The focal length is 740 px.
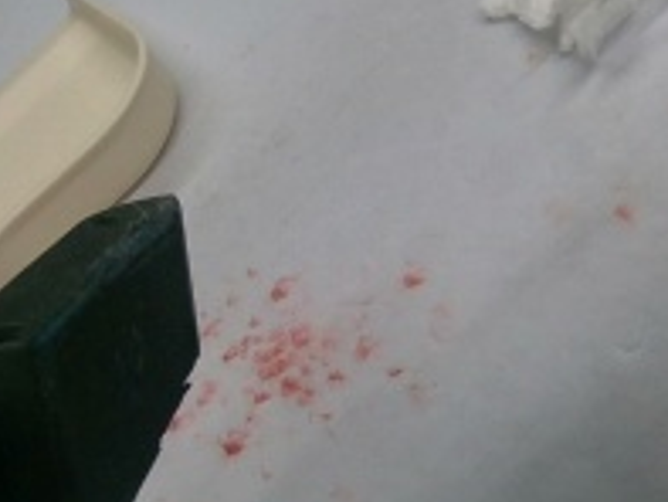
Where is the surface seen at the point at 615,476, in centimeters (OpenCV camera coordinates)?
(4.7, 3.8, 11.7)

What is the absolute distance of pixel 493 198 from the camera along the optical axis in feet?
0.53

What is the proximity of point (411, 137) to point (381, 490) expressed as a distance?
0.283ft

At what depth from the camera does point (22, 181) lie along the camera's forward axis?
241mm

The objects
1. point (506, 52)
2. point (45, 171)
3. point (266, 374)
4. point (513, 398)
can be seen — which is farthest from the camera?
point (45, 171)

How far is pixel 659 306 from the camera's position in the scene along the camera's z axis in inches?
5.10

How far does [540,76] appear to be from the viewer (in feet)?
0.57

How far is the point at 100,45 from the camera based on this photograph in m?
0.26

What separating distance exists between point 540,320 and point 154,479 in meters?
0.09

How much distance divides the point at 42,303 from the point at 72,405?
0.038ft

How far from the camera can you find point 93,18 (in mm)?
259

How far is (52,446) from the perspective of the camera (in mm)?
75

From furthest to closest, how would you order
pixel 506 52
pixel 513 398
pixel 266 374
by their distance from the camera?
1. pixel 506 52
2. pixel 266 374
3. pixel 513 398

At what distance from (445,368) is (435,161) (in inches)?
2.12

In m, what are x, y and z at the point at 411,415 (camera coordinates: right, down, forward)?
(0.015, 0.032, 0.140)

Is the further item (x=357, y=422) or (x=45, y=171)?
(x=45, y=171)

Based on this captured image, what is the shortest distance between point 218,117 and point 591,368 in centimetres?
13.3

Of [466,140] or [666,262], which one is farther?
[466,140]

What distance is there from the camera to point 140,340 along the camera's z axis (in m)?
0.09

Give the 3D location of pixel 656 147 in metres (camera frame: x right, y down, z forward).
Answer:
(0.068, -0.022, 0.148)

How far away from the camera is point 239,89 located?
221 millimetres
